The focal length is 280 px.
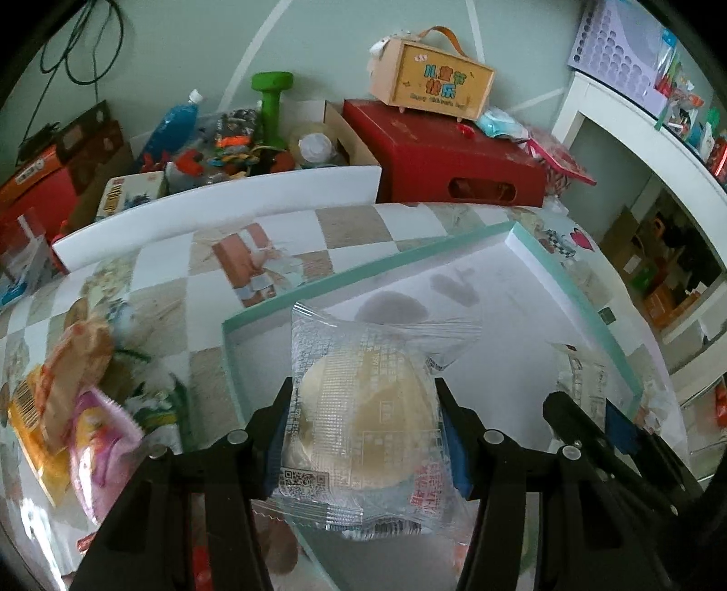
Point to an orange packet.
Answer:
(34, 428)

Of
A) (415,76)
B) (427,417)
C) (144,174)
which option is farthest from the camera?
(415,76)

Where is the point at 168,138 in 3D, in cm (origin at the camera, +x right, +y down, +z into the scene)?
(-32.0, -28.8, 31.1)

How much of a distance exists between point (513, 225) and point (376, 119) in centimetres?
26.5

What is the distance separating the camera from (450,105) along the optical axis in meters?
0.396

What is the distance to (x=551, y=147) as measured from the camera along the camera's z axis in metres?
0.418

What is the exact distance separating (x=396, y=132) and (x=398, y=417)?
1.240 feet

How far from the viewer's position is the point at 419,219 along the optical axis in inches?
10.81

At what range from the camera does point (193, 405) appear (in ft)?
0.506

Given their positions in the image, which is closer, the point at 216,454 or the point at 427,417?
the point at 216,454

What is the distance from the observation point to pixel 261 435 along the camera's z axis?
0.253 ft

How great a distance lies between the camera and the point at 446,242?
22.7 cm

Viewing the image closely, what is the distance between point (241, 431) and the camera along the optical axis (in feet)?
0.251

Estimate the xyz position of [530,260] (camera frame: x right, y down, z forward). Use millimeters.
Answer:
(179, -56, 256)

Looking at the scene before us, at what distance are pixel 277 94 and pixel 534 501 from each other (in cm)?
60.6

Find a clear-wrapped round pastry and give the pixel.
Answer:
(368,409)

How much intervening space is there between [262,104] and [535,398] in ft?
1.812

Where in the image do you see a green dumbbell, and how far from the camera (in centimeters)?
[273, 105], 36.4 centimeters

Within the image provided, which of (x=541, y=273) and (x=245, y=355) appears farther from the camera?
(x=541, y=273)

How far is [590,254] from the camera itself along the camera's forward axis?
310 mm

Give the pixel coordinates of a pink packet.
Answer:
[105,450]

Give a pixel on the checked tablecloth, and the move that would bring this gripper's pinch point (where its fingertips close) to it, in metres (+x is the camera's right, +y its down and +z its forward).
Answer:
[205,291], offset (-0.124, -0.052, 0.066)
